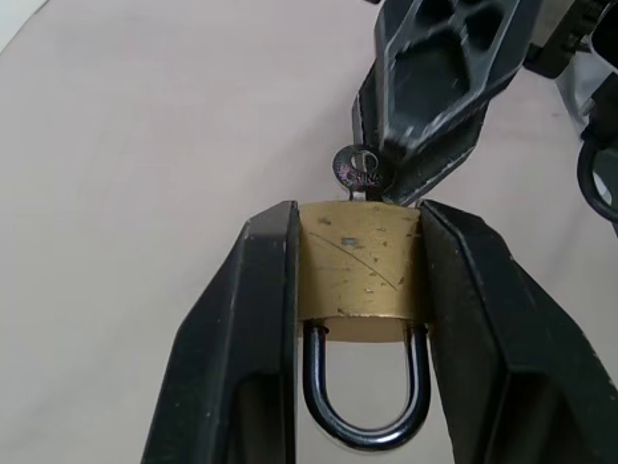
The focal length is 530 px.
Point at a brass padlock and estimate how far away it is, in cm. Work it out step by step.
Pixel: (360, 265)
Endpoints: (364, 202), (364, 450)
Size in pixels = 450 - 202 = 248 px
Physical size: about 4.2 cm
Depth = focal length * physical size / size in pixels = 530 * 4.2 / 248 = 9.0 cm
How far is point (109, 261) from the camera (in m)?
0.243
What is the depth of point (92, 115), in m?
0.309
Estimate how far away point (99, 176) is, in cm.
27.7
